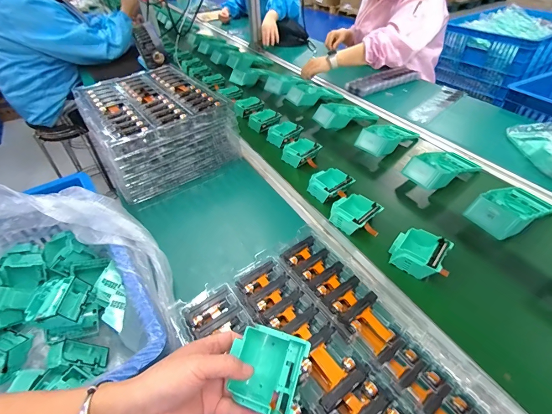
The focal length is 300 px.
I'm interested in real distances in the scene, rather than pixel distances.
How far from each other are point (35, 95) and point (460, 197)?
5.452 ft

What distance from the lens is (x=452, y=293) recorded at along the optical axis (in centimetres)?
47.6

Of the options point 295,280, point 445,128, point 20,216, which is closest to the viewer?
point 295,280

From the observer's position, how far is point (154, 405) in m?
0.267

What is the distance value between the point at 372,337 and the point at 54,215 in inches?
21.86

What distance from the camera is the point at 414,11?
3.381ft

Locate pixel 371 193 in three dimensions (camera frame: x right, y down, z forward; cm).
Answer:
(21.2, -3.1, 67.4)

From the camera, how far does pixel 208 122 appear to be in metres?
0.652

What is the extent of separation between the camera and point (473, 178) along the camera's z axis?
2.259ft

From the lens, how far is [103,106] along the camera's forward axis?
721mm

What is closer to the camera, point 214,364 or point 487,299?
point 214,364

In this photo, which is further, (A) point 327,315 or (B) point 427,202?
(B) point 427,202

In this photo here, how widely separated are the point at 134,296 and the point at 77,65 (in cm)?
139.0

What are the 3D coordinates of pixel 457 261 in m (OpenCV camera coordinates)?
(0.311, 0.093, 0.518)

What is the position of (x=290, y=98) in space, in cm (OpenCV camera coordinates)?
(4.8, -35.4, 98.9)

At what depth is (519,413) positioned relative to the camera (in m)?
0.320

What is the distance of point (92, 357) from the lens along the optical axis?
494 millimetres

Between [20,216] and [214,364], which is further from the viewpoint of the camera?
[20,216]

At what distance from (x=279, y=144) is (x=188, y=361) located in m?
0.609

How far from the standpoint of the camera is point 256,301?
436 millimetres

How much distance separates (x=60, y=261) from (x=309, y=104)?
0.786m

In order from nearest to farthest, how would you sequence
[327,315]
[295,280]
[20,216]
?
[327,315]
[295,280]
[20,216]

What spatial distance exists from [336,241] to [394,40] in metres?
0.863
